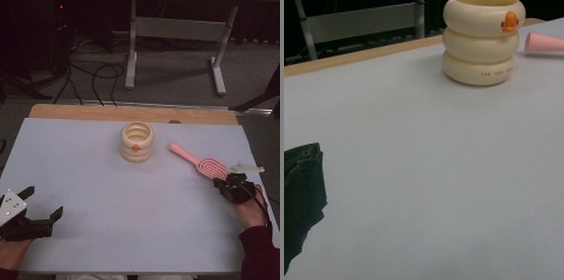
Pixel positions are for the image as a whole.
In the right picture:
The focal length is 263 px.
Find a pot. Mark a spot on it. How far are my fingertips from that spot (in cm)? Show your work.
Where the fingertips would meet: at (449, 162), depth ≈ 11.4 cm
Pot: at (482, 41), depth ≈ 31.8 cm
Ahead = object depth − fingertip depth = 31.8 − 11.4 = 20.4 cm
Right of the fingertips ≈ 5.7 cm
Down from the fingertips ≈ -13.3 cm
Distance = √(ahead² + right² + down²) = √(20.4² + 5.7² + (-13.3)²) = 25.0 cm
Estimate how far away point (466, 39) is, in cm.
32.3
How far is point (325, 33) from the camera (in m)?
1.583
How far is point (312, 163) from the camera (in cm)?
7.8
